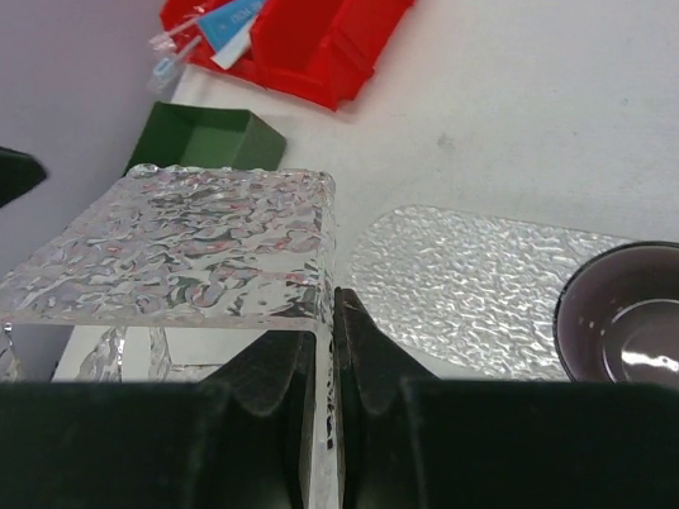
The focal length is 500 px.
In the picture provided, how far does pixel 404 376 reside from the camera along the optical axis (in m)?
0.08

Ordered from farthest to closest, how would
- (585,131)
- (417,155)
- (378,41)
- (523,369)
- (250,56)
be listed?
(250,56)
(378,41)
(417,155)
(585,131)
(523,369)

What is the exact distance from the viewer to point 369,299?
434 millimetres

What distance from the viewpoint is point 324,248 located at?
0.14 m

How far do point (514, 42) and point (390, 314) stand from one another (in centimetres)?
26.1

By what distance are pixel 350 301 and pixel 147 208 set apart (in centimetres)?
7.2

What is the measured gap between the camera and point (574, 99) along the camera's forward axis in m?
0.38

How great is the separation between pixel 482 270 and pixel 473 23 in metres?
0.24

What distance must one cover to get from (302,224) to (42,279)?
0.223 ft

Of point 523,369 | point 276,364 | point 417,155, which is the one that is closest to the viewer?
point 276,364

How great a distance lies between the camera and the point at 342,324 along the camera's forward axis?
0.11 meters

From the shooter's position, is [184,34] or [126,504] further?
[184,34]

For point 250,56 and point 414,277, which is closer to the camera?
point 414,277

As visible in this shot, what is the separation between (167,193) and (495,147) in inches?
12.36

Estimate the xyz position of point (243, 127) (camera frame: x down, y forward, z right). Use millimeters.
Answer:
(-152, 589, -114)

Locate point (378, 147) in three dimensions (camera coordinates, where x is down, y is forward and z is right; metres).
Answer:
(-0.104, 0.483, 0.038)

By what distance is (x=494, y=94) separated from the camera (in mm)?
425

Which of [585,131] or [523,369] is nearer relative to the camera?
[523,369]

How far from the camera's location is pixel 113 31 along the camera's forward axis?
2.348 feet

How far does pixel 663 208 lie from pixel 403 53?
0.29 meters

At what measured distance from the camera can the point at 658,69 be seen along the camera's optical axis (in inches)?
13.90

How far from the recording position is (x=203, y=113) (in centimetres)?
61.1

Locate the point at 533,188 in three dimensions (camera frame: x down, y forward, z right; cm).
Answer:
(-5.1, 38.0, 14.9)
